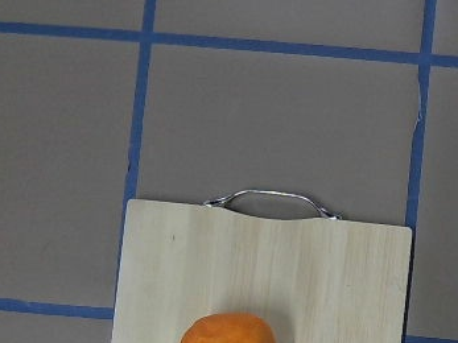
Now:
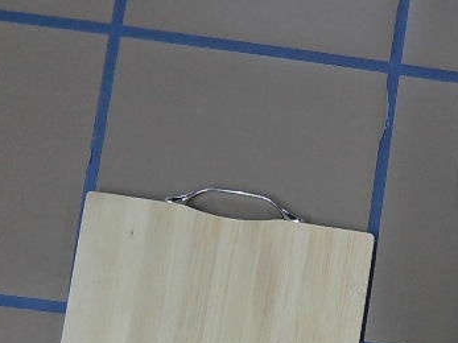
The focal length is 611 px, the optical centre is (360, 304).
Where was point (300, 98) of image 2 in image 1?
[332, 95]
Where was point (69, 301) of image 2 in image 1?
[116, 307]
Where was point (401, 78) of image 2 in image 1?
[433, 69]
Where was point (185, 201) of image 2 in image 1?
[224, 204]
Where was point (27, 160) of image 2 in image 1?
[67, 171]
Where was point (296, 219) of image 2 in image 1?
[334, 217]
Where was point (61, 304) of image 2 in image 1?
[109, 310]
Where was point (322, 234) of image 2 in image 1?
[360, 230]
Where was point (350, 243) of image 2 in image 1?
[388, 238]
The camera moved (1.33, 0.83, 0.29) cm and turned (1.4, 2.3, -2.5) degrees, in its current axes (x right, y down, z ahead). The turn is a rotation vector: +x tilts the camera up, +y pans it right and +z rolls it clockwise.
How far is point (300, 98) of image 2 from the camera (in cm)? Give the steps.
Same point in image 1: (332, 95)
Lens distortion: small
With the camera's turn undone = (332, 95) rotated by (-1.4, -2.3, 2.5) degrees = (316, 110)
Disparity in x = 316 − 300 = 16 px
Pixels from centre = 316 − 360 = -44 px
Depth = (focal length × move right − pixels from centre × move ahead) ÷ disparity = (611 × 1.33 − (-44) × 0.29) ÷ 16 = (812.63 − (-12.76)) ÷ 16 = 825.39 ÷ 16 = 51.6 cm
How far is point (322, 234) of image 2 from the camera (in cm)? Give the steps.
Same point in image 1: (360, 230)
Lens distortion: small
With the camera's turn undone = (360, 230) rotated by (-1.4, -2.3, 2.5) degrees = (338, 245)
Disparity in x = 338 − 322 = 16 px
Pixels from centre = 338 − 360 = -22 px
Depth = (focal length × move right − pixels from centre × move ahead) ÷ disparity = (611 × 1.33 − (-22) × 0.29) ÷ 16 = (812.63 − (-6.38)) ÷ 16 = 819.01 ÷ 16 = 51.2 cm
